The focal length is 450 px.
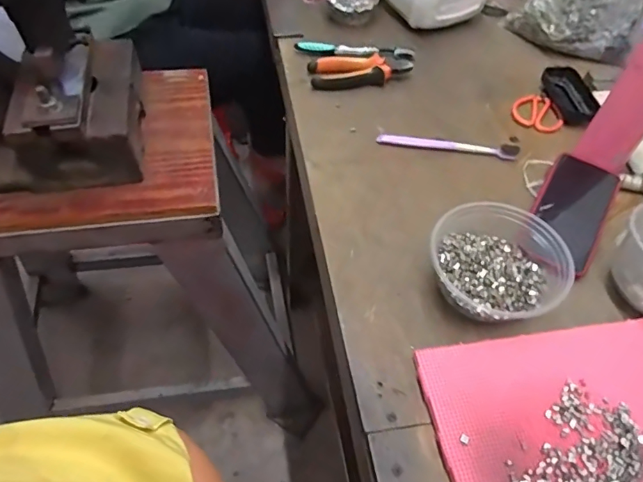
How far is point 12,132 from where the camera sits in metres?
0.509

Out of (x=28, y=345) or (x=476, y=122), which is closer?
(x=476, y=122)

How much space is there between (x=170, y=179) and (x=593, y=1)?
681 mm

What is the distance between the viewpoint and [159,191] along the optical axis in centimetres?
60.0

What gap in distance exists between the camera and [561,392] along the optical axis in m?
0.403

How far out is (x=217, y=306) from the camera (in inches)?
29.41

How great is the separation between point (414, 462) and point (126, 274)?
1.081 m

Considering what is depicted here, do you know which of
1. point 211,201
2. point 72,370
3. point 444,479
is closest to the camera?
point 444,479

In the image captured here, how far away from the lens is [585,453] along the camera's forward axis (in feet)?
1.215

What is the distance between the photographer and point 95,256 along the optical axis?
1.124m

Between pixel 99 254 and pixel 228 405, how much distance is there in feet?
1.615

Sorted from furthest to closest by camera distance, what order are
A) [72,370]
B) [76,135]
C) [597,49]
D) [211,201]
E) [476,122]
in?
[72,370] > [597,49] > [476,122] > [211,201] > [76,135]

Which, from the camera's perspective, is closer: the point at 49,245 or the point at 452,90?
the point at 49,245

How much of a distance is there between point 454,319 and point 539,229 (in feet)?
0.399

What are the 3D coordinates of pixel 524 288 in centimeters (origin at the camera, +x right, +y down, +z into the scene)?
(20.1, 5.0, 45.2)

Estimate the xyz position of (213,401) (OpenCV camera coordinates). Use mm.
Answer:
(-264, 395, 1066)

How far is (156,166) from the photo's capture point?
2.049 ft

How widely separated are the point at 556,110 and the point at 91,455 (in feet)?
2.317

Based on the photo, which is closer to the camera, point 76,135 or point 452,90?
point 76,135

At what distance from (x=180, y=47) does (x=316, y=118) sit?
46.5 cm

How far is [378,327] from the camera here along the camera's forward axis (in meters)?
0.456

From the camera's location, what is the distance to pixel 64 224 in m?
0.581

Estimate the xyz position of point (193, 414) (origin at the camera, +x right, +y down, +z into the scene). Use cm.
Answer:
(-30.9, 42.2, 105.0)
